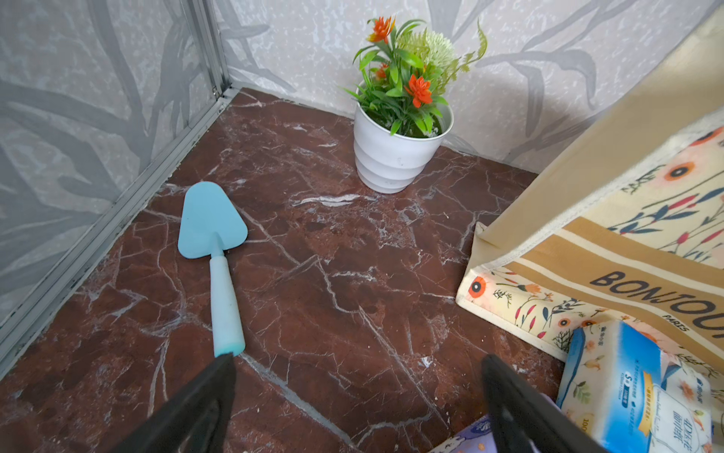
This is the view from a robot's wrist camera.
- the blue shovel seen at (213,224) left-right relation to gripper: left
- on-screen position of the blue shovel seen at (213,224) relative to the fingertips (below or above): above
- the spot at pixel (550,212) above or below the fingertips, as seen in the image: above
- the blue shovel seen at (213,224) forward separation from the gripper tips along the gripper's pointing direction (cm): 21
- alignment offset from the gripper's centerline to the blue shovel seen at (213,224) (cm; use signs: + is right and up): -18, -5
